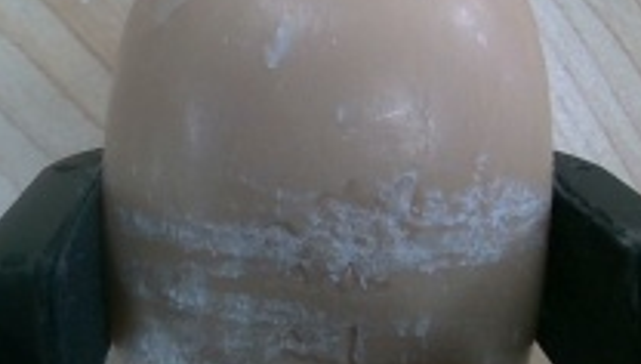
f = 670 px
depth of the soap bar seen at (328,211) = 6.8 centimeters.
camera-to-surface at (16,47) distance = 11.5 centimeters.
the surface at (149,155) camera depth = 7.0 centimeters.
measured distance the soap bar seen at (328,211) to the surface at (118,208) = 2.4 centimeters.
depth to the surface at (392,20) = 6.6 centimeters.
